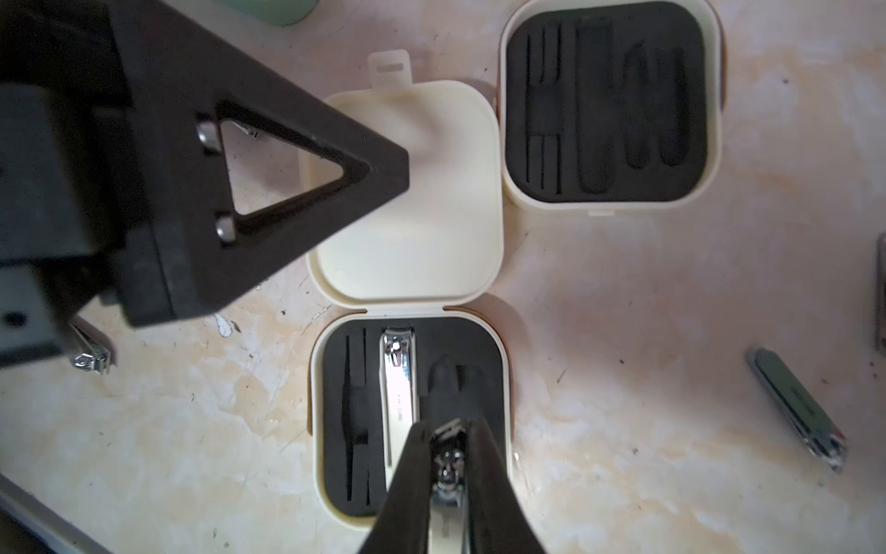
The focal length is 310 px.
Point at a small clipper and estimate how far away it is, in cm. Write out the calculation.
Pixel: (398, 339)
Endpoints: (382, 407), (417, 405)
Apparent span = sqrt((417 - 382)^2 + (407 - 405)^2) = 35 px
True span: about 1.9 cm
Distance from the camera = focal length * true span / apparent span = 310 * 1.9 / 35 = 16.8 cm
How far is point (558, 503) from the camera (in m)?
0.170
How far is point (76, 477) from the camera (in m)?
0.202
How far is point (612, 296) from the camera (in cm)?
17.3
